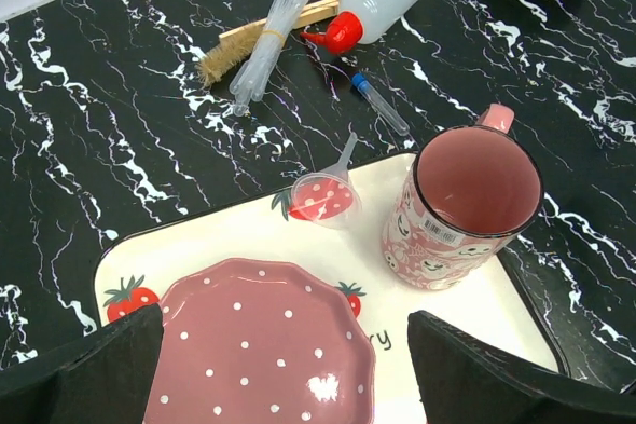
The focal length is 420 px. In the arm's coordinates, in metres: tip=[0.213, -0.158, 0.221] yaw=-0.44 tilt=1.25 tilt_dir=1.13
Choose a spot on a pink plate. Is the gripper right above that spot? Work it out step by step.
Pink plate: at (260, 382)
Spot straight below the gripper: (292, 382)
Error right in the image: about -0.025 m
Error up in the image: about 0.000 m
Image right, in the arm's axes = (cos(yaw), sin(yaw)) = (cos(-0.44), sin(-0.44)) = (0.905, -0.426)
Image up, in the arm's axes = (-sin(yaw), cos(yaw)) = (0.426, 0.905)
Move = error right * image right + error up * image up = -0.025 * (0.905, -0.426) + 0.000 * (0.426, 0.905) = (-0.023, 0.011) m
Target = tip + move = (0.213, -0.158) + (-0.023, 0.011) = (0.190, -0.147) m
Distance to move = sqrt((-0.023)^2 + 0.011^2) = 0.025 m
Lined up (within 0.02 m)? 0.025 >= 0.02, so no
